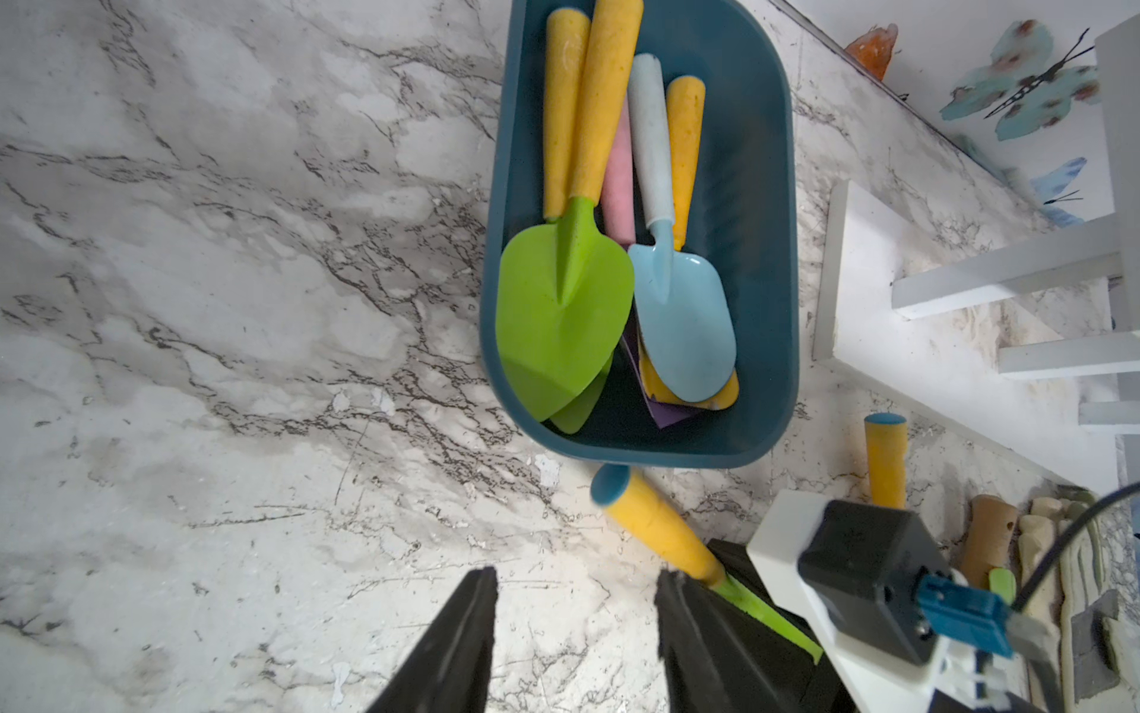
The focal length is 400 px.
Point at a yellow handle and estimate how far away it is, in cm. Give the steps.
Location: (615, 28)
Edges: (579, 94), (622, 103)
Apparent span = sqrt((622 - 579)^2 + (103 - 94)^2) = 44 px
Actual span ≈ 2.3 cm
Depth = focal length * actual span / apparent span = 400 * 2.3 / 44 = 20.9 cm
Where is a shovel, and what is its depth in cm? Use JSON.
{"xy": [678, 290], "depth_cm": 23.7}
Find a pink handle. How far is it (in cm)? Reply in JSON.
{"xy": [619, 167], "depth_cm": 23.4}
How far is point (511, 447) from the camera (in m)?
0.21
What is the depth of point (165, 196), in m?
0.17
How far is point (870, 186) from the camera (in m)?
0.37
